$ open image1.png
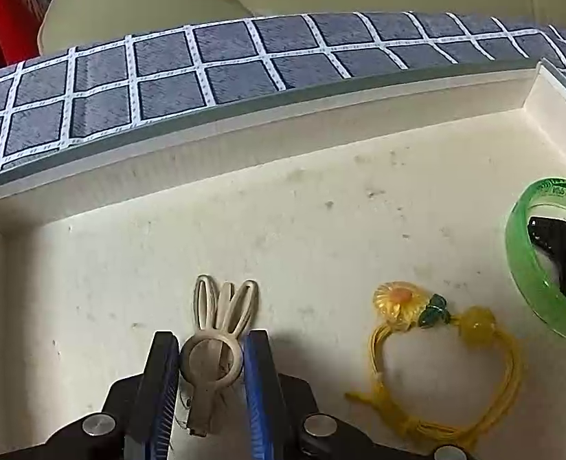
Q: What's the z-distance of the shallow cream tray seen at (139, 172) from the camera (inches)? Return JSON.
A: {"value_in": 6.2}
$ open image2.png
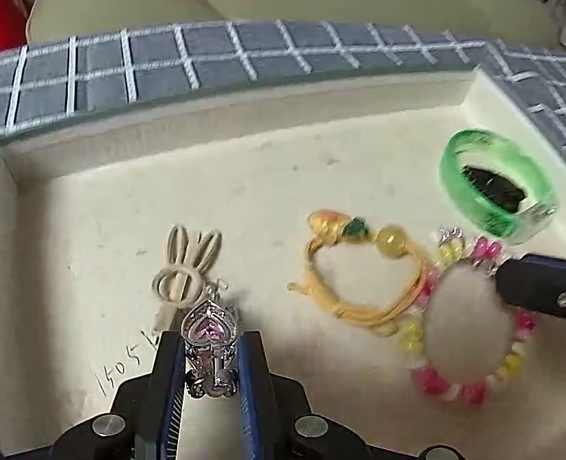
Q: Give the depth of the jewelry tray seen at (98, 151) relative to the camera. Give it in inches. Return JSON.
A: {"value_in": 7.3}
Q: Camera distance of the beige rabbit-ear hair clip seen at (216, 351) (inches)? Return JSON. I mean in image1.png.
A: {"value_in": 5.0}
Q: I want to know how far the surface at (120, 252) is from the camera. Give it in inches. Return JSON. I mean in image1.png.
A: {"value_in": 6.0}
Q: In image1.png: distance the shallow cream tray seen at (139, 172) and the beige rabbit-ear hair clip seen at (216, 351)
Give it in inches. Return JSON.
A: {"value_in": 3.0}
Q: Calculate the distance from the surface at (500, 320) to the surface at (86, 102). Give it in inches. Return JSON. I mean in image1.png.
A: {"value_in": 9.0}
